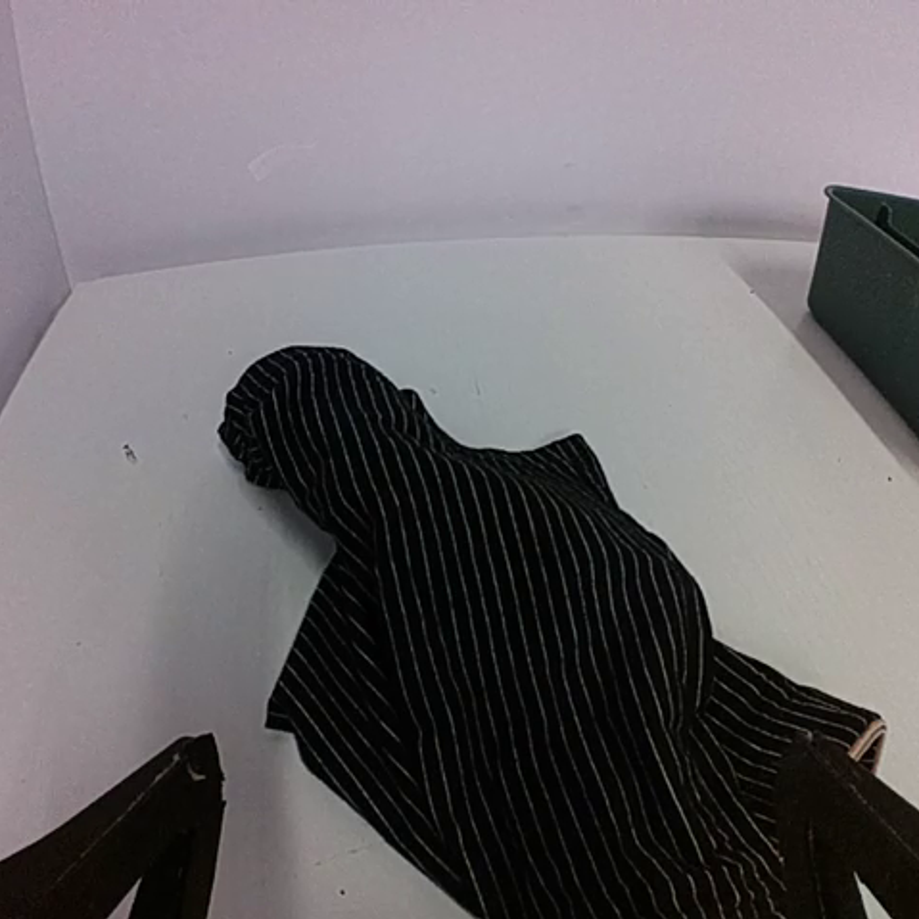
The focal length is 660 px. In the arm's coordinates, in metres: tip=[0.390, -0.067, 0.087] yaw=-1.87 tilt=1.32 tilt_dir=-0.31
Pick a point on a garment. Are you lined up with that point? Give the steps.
Garment: at (507, 682)
Where the gripper would land if lowered vertically: (480, 884)
Offset right in the image ~ 0.007 m
Offset up in the image ~ 0.056 m
Image right, in the arm's axes = (cos(yaw), sin(yaw)) = (cos(-1.87), sin(-1.87)) = (-0.295, -0.956)
Image up, in the arm's axes = (-sin(yaw), cos(yaw)) = (0.956, -0.295)
Move = offset right * image right + offset up * image up = 0.007 * (-0.295, -0.956) + 0.056 * (0.956, -0.295) = (0.051, -0.023) m
Target = tip + move = (0.390, -0.067) + (0.051, -0.023) = (0.441, -0.090) m
Distance to move = sqrt(0.051**2 + (-0.023)**2) = 0.056 m
Lined up (within 0.02 m)? 0.056 >= 0.02, so no
